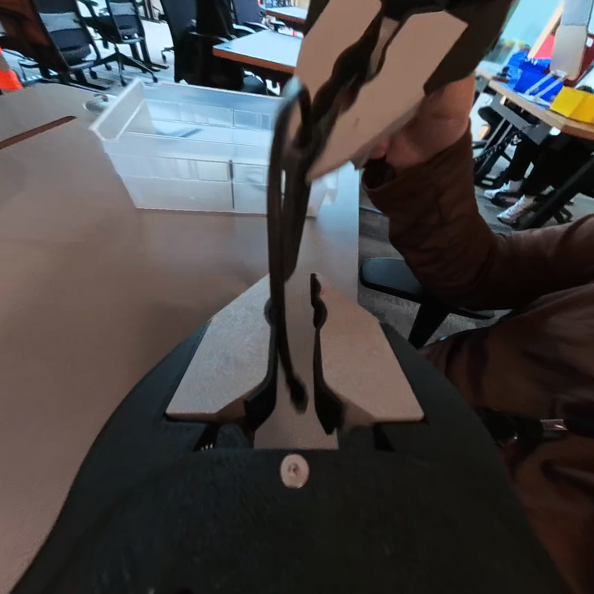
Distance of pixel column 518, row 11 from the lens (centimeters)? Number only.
390.2
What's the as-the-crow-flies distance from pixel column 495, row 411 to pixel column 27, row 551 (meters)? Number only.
0.365
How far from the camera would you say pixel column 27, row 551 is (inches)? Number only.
5.7
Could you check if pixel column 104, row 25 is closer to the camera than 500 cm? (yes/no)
Yes.
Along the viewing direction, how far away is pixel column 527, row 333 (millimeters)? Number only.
276
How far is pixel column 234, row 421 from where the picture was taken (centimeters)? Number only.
6.6
